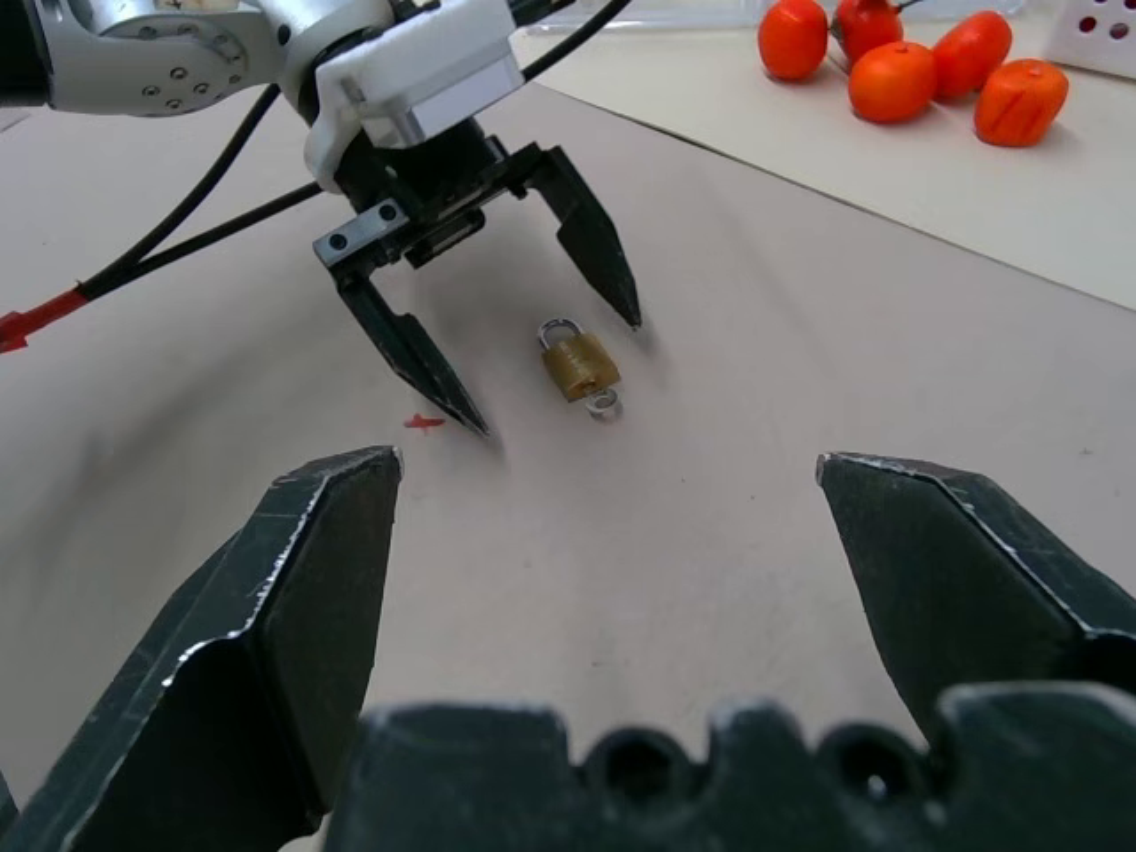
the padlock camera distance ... 26.9 cm
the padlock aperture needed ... 2.3 cm
